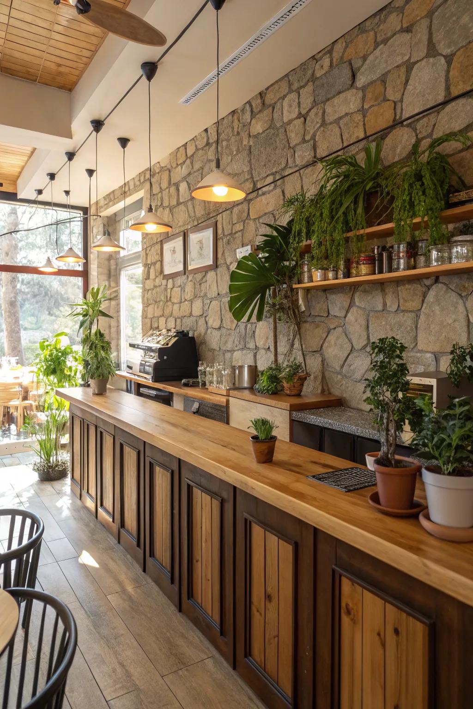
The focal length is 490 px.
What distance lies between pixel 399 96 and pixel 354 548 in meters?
2.74

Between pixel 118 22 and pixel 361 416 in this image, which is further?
pixel 361 416

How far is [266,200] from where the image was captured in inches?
164

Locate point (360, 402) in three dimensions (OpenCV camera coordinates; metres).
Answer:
(0.85, 0.33, 3.35)

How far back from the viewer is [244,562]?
1947mm

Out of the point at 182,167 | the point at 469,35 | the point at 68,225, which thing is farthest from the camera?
the point at 68,225

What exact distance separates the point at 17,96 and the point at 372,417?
4.40 m

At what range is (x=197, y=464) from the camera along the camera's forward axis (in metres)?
2.11

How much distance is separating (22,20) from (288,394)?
348cm

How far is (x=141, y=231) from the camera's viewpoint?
395cm

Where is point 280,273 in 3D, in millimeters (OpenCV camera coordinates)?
(331, -611, 3715)

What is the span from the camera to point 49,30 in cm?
387

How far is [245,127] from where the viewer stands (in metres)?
4.41

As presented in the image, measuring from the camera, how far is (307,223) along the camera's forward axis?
3.27 metres

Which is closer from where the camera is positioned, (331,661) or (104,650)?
(331,661)

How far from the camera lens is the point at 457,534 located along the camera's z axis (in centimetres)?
122

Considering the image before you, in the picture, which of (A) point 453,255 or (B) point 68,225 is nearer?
(A) point 453,255

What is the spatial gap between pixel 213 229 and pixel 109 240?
1.02 metres

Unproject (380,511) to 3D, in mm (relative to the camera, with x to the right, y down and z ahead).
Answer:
(420, 458, 1433)

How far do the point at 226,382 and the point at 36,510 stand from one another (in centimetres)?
196

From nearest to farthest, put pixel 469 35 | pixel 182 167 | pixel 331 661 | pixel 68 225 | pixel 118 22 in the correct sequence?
pixel 331 661 < pixel 118 22 < pixel 469 35 < pixel 182 167 < pixel 68 225

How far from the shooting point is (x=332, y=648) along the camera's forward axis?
151 cm

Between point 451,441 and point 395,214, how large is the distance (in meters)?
1.71
